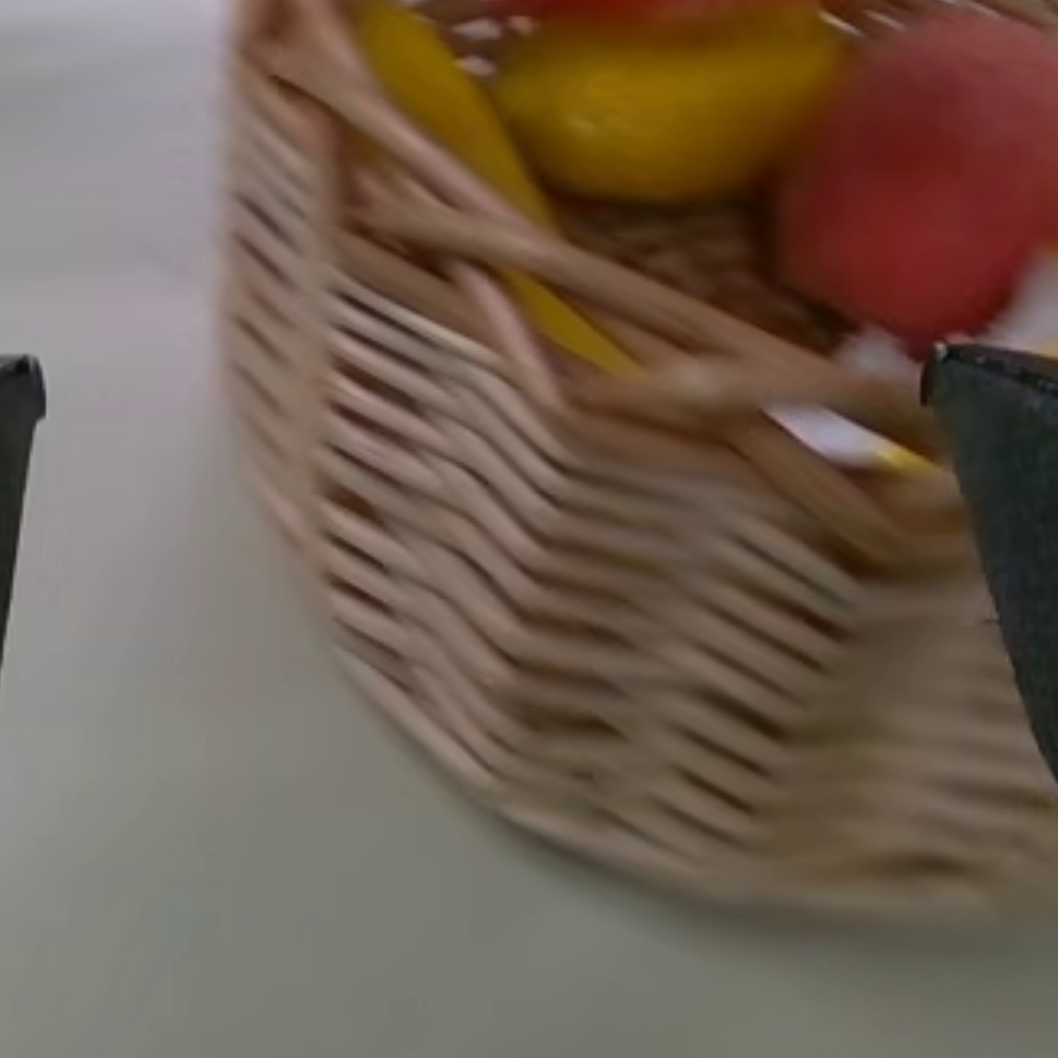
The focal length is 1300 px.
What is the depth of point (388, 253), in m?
0.147
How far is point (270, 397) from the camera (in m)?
0.185
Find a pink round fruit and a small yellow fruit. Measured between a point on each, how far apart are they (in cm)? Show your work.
Pink round fruit: at (944, 168), depth ≈ 23.0 cm
Small yellow fruit: at (666, 99), depth ≈ 24.9 cm
Gap in the image plane ≈ 4.8 cm
Depth gap = 24.9 − 23.0 = 1.9 cm
Straight-line distance = √(gap in the image plane² + depth gap²) = √(4.8² + 1.9²) = 5.2 cm
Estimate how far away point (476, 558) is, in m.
0.155
